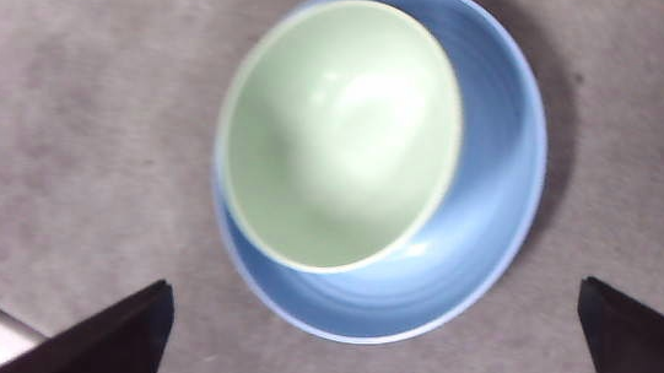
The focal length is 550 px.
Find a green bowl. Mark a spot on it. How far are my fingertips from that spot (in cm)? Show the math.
Where the fingertips would meet: pixel (379, 296), depth ≈ 12.3 cm
Green bowl: pixel (339, 134), depth ≈ 33.2 cm
Forward = object depth − fingertip depth = 33.2 − 12.3 = 20.9 cm
Right of the fingertips ≈ -2.3 cm
Down from the fingertips ≈ -4.8 cm
Distance = √(forward² + right² + down²) = √(20.9² + (-2.3)² + (-4.8)²) = 21.6 cm
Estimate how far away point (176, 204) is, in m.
0.39
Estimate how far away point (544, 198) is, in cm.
28.2
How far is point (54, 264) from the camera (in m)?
0.43
